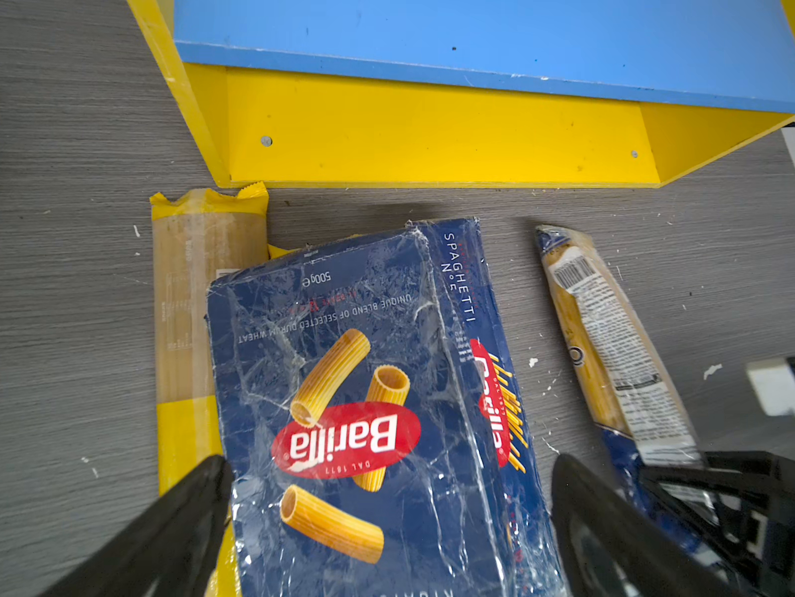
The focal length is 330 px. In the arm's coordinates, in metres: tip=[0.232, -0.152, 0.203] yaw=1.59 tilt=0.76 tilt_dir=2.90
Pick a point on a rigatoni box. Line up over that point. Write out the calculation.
Rigatoni box: pixel (362, 387)
Going straight down, the gripper lands at: (341, 430)
Offset right in the picture: about 0.010 m
Offset up in the picture: about 0.022 m
Picture right, in the arm's axes = (cos(yaw), sin(yaw)) = (cos(1.59), sin(1.59)) = (-0.019, 1.000)
Picture up, in the arm's axes = (-sin(yaw), cos(yaw)) = (-1.000, -0.019)
Move = offset right * picture right + offset up * picture up = 0.010 * (-0.019, 1.000) + 0.022 * (-1.000, -0.019) = (-0.022, 0.010) m
Target = tip + move = (0.232, -0.152) + (-0.022, 0.010) = (0.210, -0.142) m
Length of the move = sqrt((-0.022)^2 + 0.010^2) = 0.024 m
Lined up before the move (within 0.02 m)? 0.024 >= 0.02, so no
